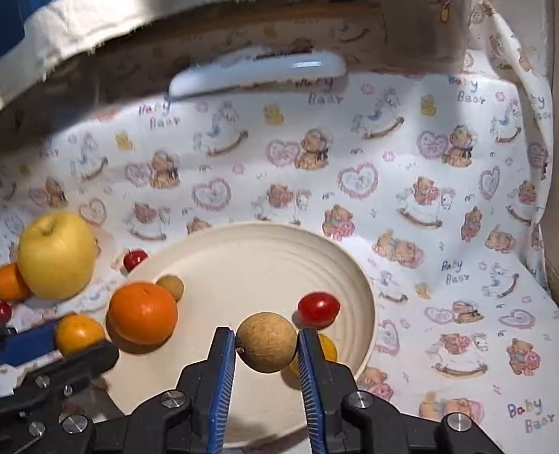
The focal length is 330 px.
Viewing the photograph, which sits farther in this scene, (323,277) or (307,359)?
(323,277)

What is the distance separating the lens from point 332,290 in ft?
0.783

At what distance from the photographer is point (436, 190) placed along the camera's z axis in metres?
0.263

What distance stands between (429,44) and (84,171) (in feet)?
1.099

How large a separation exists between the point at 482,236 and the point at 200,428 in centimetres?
31.1

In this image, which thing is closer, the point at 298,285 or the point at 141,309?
the point at 141,309

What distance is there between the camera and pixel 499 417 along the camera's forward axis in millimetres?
146

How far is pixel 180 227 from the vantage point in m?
0.310

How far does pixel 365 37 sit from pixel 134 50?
26.7 cm

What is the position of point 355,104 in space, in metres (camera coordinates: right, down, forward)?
(0.061, -0.099, 0.245)

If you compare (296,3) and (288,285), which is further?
(296,3)

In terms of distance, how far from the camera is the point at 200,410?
0.068 metres

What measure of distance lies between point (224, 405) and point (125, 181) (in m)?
0.259

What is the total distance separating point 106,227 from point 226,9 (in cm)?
29.2

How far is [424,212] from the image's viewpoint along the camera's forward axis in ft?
0.884

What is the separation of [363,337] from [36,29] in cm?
30.8

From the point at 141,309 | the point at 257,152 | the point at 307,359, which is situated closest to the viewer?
the point at 307,359

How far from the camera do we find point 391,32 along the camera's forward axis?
0.821 ft

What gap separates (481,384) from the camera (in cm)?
17.0

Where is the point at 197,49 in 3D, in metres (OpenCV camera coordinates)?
(-0.091, -0.205, 0.326)

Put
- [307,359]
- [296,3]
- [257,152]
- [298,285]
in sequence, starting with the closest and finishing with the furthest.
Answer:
[307,359] < [298,285] < [257,152] < [296,3]

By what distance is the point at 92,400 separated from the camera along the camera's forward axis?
0.179m

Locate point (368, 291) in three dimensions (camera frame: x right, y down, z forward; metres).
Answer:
(0.060, 0.043, 0.211)
